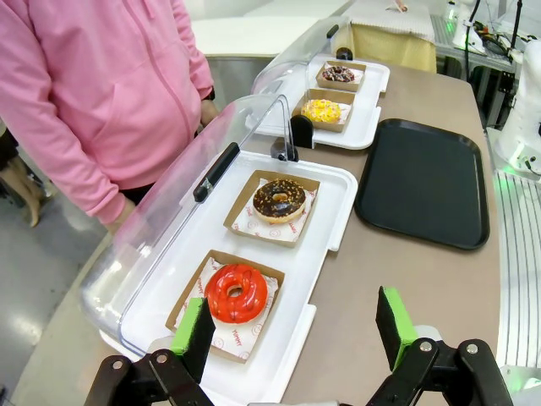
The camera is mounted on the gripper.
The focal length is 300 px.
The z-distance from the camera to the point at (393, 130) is 68.2 cm.
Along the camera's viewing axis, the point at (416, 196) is 54.7 cm out.
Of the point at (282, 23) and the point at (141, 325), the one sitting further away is the point at (282, 23).
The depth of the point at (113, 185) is 54.0 cm.
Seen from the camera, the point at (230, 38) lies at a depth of 103.7 cm.
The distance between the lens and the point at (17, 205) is 217.2 cm.
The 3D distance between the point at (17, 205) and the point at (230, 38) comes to 263.5 cm.
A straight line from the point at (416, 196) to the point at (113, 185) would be 59.1 cm long.
